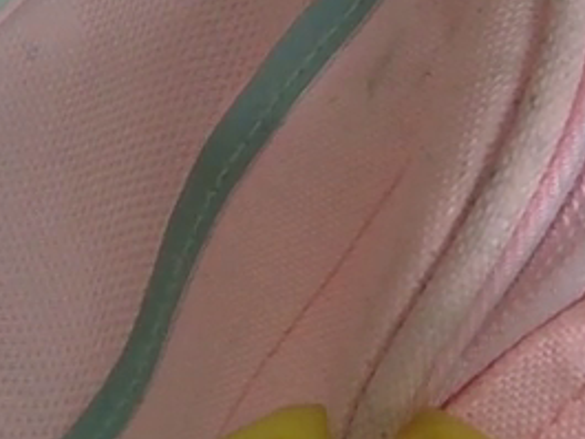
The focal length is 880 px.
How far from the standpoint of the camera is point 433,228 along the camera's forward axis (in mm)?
83

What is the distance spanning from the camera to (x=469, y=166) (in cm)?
8.4

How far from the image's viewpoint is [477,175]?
0.084 m

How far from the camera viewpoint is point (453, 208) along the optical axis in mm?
84

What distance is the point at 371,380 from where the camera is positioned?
8.3cm

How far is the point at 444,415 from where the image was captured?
0.279 feet

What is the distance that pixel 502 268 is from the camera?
3.24 inches

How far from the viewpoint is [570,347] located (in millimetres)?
90

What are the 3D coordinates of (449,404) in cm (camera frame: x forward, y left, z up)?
(8.7, -1.5, -1.8)

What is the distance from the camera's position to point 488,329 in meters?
0.086
